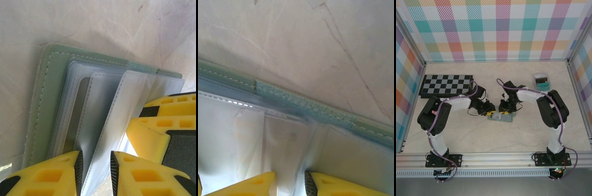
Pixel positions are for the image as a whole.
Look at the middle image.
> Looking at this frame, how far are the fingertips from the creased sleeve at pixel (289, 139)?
Roughly 26 millimeters.
